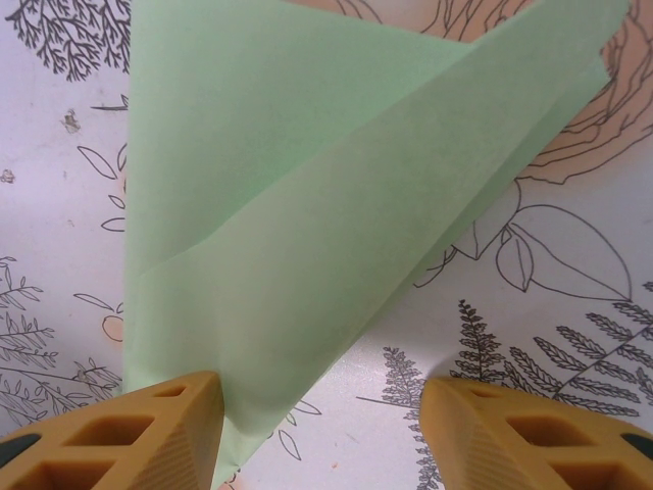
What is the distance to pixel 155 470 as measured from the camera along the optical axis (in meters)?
0.061

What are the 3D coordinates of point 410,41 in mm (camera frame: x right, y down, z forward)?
(13, -33, 64)

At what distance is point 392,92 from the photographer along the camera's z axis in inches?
2.66

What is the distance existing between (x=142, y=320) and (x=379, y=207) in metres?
0.066

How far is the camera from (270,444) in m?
0.108

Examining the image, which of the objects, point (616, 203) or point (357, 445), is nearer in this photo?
point (616, 203)

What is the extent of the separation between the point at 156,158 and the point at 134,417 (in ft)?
0.164

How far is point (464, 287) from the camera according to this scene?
78 mm

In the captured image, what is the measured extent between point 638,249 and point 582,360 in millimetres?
24

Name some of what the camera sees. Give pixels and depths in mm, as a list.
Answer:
- paper plane (306, 204): 78 mm

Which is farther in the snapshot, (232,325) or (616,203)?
(232,325)

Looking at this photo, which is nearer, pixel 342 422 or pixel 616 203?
pixel 616 203

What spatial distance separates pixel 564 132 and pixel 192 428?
0.083 metres

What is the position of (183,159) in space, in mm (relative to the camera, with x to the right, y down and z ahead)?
(-29, -17, 82)

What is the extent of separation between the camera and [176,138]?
80 mm

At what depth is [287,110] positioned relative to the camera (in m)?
0.073

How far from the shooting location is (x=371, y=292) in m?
0.083

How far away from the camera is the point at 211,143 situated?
79 millimetres
